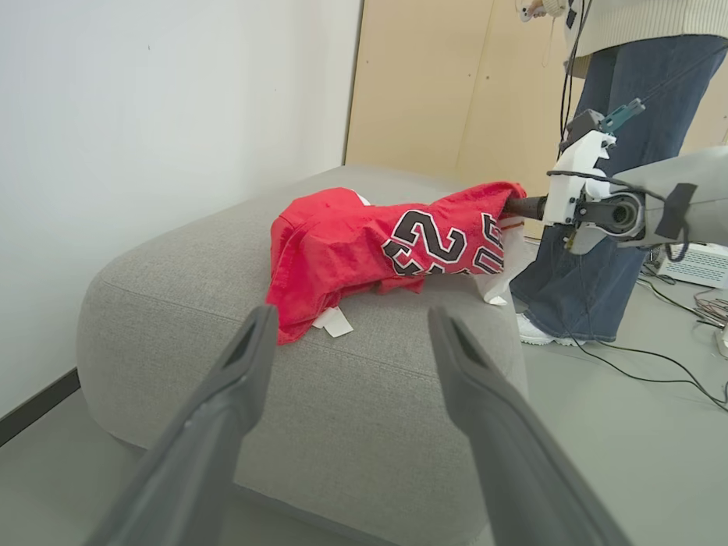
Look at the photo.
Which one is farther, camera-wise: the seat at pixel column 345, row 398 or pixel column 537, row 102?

Pixel column 537, row 102.

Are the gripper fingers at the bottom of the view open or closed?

Open

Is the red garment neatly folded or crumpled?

Crumpled

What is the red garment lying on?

The red garment is lying on a grey upholstered seat.

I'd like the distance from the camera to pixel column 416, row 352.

39.5cm.

